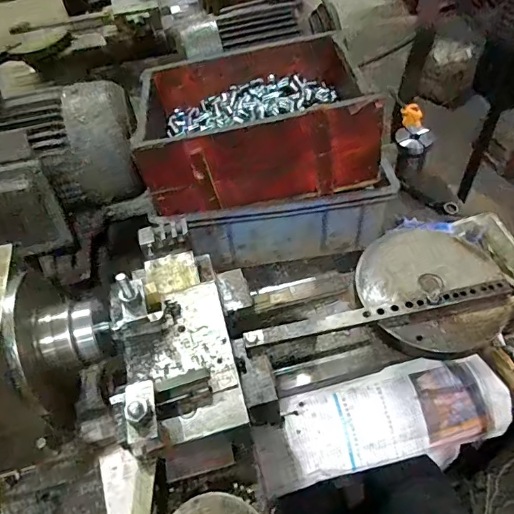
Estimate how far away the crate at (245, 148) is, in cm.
73.4
